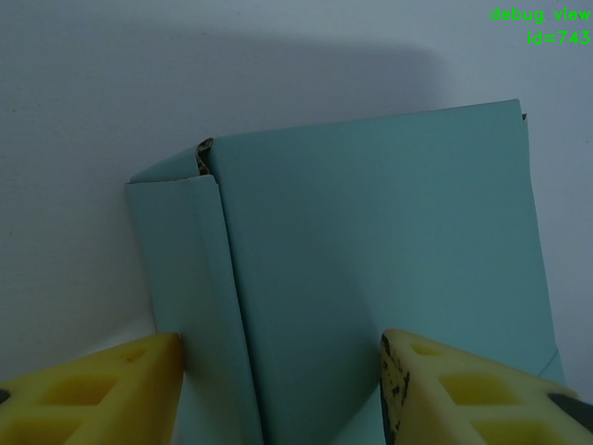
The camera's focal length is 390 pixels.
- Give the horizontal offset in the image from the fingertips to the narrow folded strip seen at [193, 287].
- My estimate is 1.9 centimetres left.
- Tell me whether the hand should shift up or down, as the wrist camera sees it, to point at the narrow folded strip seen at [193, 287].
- Head up to aim at the narrow folded strip seen at [193, 287].
